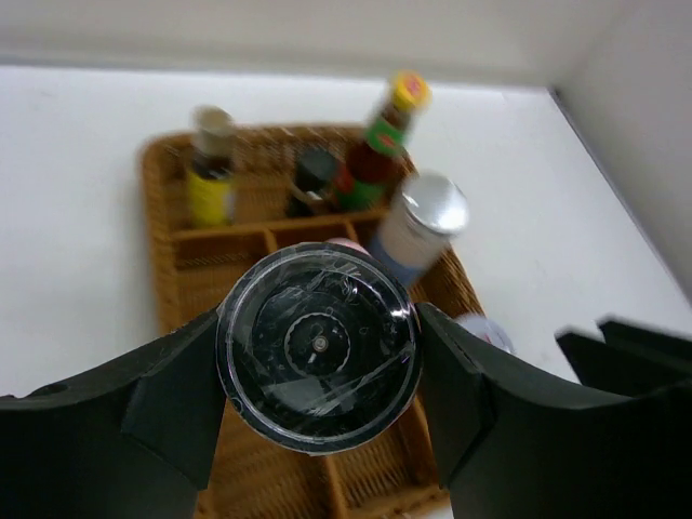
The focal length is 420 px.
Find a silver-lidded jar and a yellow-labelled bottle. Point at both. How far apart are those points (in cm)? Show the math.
Silver-lidded jar: pixel (428, 215), depth ≈ 33.3 cm
Yellow-labelled bottle: pixel (210, 164), depth ≈ 34.4 cm
Gap across the image ≈ 18.1 cm
Depth gap = 34.4 − 33.3 = 1.1 cm
Total distance = √(gap across the image² + depth gap²) = √(18.1² + 1.1²) = 18.1 cm
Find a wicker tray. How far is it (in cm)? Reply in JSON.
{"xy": [385, 478], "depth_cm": 37.3}
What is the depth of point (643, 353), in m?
0.236
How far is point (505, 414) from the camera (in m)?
0.066
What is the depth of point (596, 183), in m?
0.679
